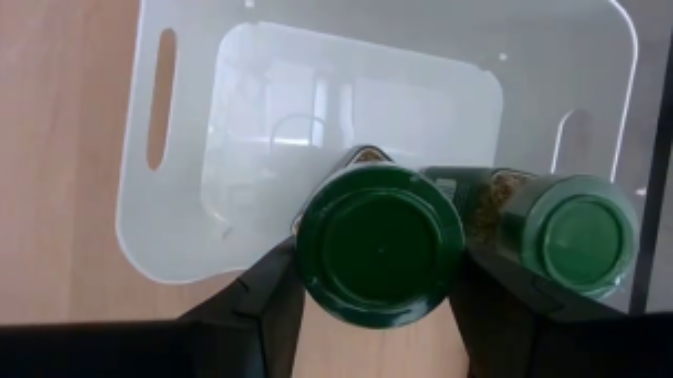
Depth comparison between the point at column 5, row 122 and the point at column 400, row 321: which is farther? the point at column 5, row 122
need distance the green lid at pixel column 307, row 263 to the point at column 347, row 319 around 18 mm
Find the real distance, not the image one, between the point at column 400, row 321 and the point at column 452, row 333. around 163 mm
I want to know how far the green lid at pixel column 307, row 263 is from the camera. around 87 mm
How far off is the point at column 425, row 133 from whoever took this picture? around 211 mm
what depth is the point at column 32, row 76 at around 184 mm
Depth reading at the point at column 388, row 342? around 223 mm
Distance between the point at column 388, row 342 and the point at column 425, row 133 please around 137 mm
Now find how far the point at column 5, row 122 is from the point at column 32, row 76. around 29 mm
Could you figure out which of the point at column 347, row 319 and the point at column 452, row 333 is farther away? the point at column 452, row 333
